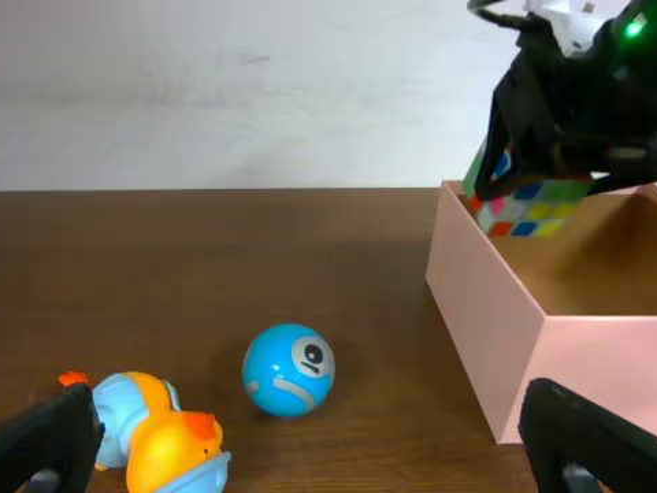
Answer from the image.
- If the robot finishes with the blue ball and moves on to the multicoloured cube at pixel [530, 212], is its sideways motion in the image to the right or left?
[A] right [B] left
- [A] right
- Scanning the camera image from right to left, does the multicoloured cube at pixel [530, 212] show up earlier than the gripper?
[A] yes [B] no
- [A] yes
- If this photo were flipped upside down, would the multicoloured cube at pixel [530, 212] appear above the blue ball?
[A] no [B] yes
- [A] no
